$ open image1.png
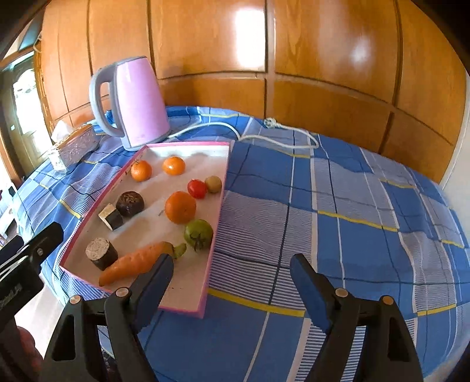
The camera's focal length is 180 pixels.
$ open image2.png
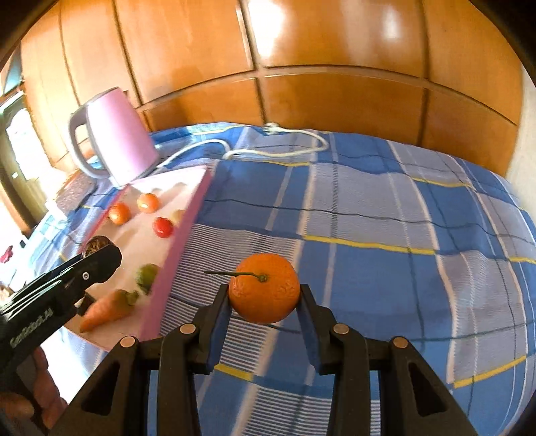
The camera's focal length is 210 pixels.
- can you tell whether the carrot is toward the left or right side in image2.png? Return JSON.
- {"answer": "left"}
